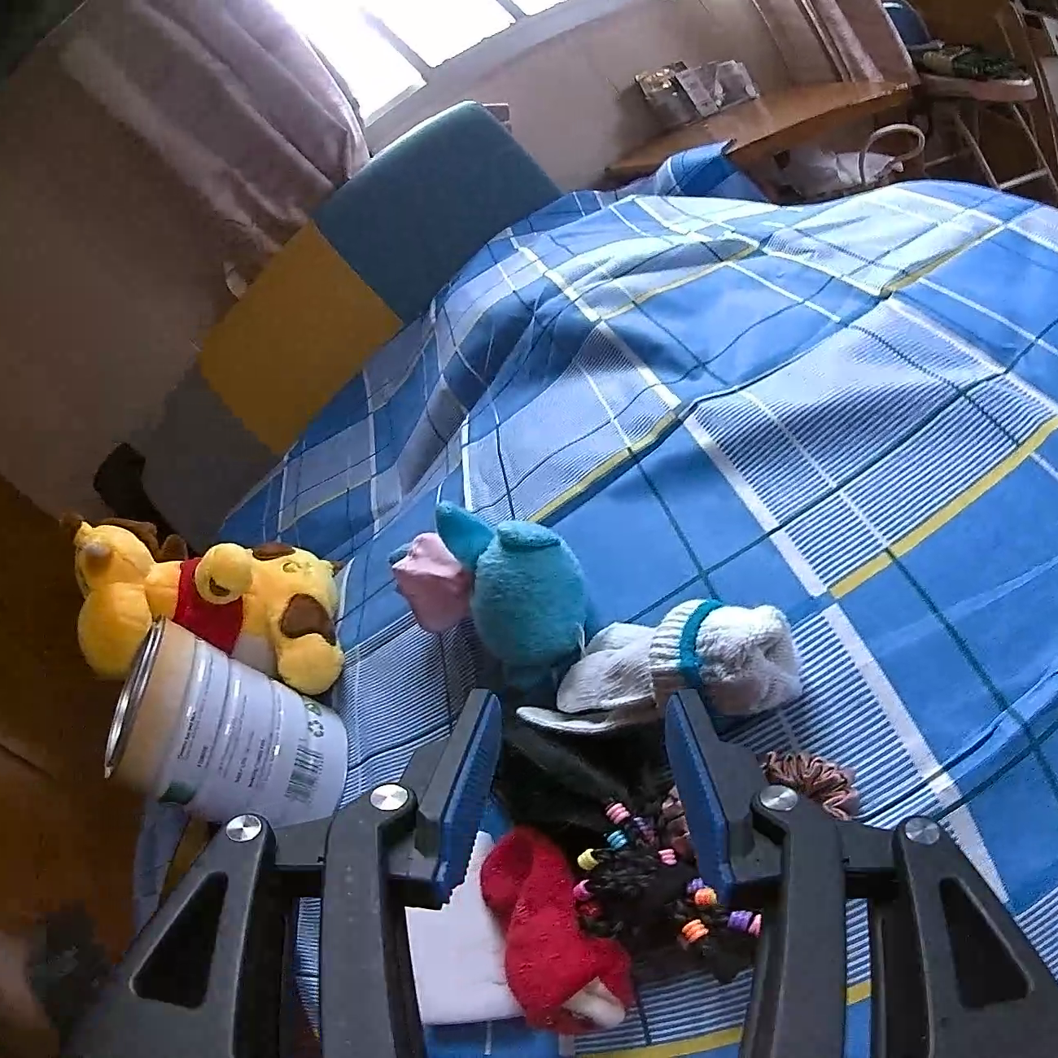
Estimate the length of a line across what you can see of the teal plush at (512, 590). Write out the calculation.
True span ~ 5.7 cm
Edges: (470, 607), (578, 564)
Apparent span = sqrt((578 - 470)**2 + (607 - 564)**2) = 116 px
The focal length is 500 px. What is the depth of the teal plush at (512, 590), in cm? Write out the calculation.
Distance from the camera = focal length * true span / apparent span = 500 * 5.7 / 116 = 24.6 cm
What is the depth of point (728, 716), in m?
0.17
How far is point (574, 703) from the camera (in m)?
0.21
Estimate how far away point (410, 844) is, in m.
0.07
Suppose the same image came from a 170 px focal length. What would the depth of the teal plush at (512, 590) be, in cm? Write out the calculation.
Distance from the camera = focal length * true span / apparent span = 170 * 5.7 / 116 = 8.4 cm
